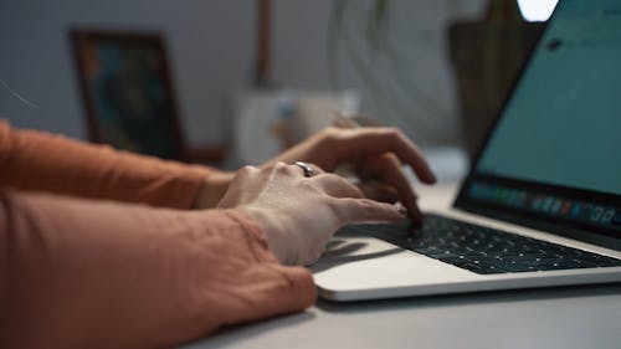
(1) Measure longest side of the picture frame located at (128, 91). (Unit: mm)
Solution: 230 mm
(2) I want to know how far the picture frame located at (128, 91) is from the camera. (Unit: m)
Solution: 1.850 m
